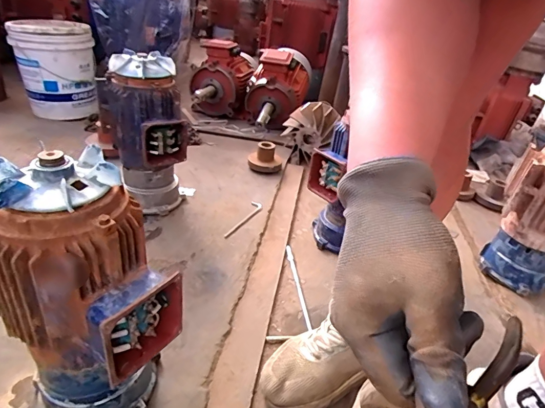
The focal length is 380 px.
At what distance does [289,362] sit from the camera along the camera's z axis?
0.630 meters

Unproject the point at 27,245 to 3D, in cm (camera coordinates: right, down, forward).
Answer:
(-23.9, 4.0, 37.5)

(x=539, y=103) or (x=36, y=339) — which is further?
(x=539, y=103)

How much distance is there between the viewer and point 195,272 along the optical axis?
85.9 cm

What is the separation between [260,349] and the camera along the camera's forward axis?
0.703 meters

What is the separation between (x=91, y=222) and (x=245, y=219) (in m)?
0.683

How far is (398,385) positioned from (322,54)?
7.350 ft

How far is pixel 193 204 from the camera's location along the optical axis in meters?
1.131

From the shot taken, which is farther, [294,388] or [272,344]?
[272,344]

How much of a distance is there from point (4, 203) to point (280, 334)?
0.529m

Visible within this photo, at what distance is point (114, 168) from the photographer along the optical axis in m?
0.419

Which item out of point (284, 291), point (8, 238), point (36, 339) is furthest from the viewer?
point (284, 291)

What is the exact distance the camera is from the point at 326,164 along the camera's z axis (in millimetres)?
888

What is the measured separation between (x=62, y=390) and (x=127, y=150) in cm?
60.6

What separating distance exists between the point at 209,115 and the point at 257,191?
2.677 ft

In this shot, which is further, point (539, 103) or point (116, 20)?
point (116, 20)

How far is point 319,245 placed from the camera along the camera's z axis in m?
1.012

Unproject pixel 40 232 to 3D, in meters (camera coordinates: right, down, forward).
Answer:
(-0.228, 0.028, 0.377)

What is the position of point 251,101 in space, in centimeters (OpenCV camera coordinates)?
(-9.7, -48.3, 178.6)

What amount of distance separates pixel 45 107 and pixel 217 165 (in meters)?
0.960

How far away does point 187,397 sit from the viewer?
1.966ft

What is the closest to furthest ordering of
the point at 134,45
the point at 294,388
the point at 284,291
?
the point at 294,388
the point at 284,291
the point at 134,45

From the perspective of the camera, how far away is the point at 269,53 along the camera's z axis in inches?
68.77
